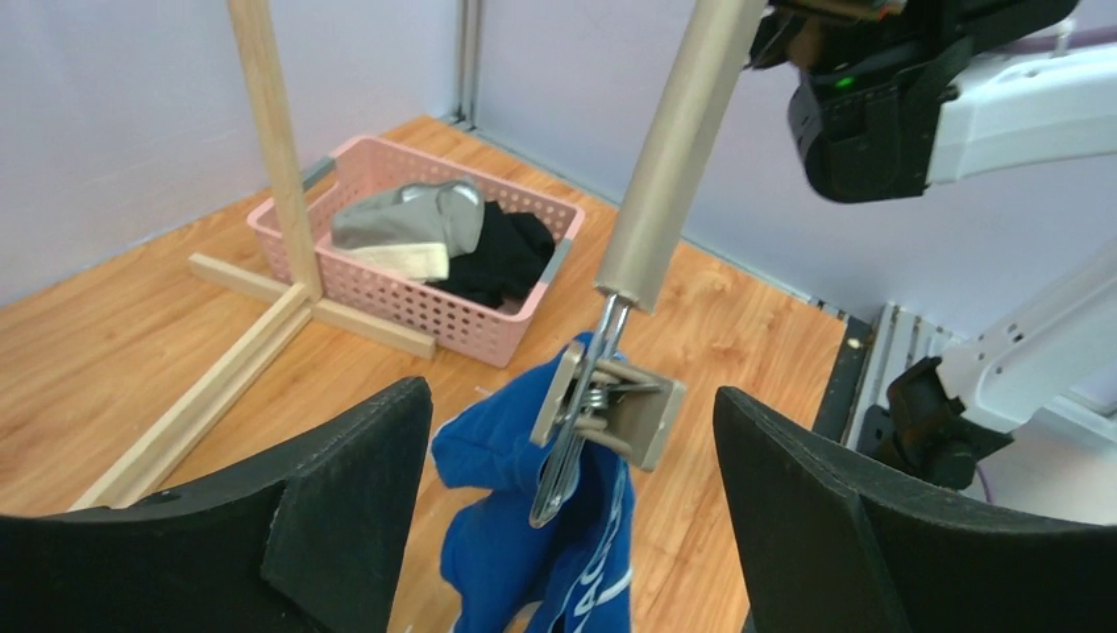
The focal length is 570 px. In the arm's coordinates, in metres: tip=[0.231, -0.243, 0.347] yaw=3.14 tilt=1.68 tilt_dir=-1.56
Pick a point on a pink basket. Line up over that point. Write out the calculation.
Pink basket: at (478, 330)
Spot straight below the gripper: (565, 393)
Error right in the image ≈ -0.051 m
Error up in the image ≈ 0.292 m
Image right, in the arm's axes = (cos(yaw), sin(yaw)) = (cos(3.14), sin(3.14)) = (-1.000, 0.002)
Image up, in the arm's axes = (-sin(yaw), cos(yaw)) = (-0.002, -1.000)
Move = error right × image right + error up × image up = -0.051 × (-1.000, 0.002) + 0.292 × (-0.002, -1.000) = (0.050, -0.292) m
Goal = tip + move = (0.231, -0.243) + (0.050, -0.292) = (0.281, -0.535) m
Length of the move = √(0.050² + (-0.292)²) = 0.296 m
Lined up already (within 0.02 m)? 0.296 ≥ 0.02, so no
